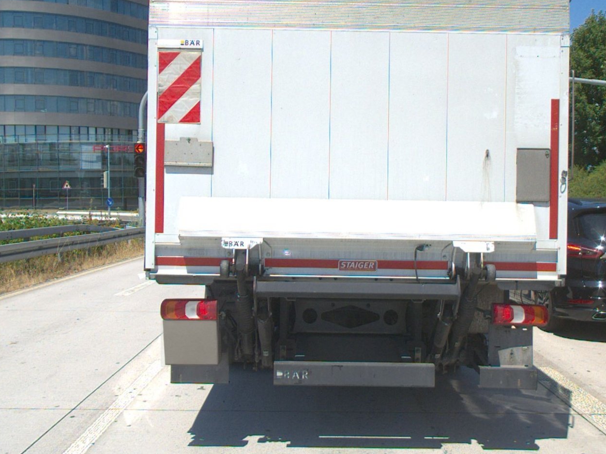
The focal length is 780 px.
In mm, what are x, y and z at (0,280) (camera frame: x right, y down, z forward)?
(-5376, 897, 14025)

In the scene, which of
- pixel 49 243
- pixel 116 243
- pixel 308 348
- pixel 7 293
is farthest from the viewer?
pixel 116 243

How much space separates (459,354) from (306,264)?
121cm

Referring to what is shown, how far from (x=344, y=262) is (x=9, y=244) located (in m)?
13.0

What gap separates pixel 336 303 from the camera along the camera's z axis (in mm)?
5113

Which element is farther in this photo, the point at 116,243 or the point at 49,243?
the point at 116,243

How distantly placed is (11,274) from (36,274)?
0.94 metres

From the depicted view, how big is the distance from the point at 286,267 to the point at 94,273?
12.7 meters

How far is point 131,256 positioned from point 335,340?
16.7 metres

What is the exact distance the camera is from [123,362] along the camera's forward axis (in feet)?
24.5

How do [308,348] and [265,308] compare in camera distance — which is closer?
[308,348]

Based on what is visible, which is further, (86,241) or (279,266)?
(86,241)

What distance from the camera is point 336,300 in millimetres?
5115

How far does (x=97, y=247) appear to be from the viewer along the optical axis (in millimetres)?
20487

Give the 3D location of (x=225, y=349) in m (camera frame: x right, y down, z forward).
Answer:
(-0.50, 0.75, 5.03)

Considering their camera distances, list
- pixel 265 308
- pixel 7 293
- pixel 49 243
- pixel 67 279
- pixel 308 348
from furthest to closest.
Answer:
pixel 49 243 → pixel 67 279 → pixel 7 293 → pixel 265 308 → pixel 308 348

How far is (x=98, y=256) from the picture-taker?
788 inches

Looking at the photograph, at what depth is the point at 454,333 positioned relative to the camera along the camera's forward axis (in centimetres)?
502

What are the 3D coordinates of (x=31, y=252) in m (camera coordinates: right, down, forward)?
(-5.34, 0.47, 15.53)

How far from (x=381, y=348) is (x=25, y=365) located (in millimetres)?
3864

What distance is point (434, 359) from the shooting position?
4.84m

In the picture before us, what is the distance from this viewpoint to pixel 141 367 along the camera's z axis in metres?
7.43

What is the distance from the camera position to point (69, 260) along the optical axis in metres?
18.2
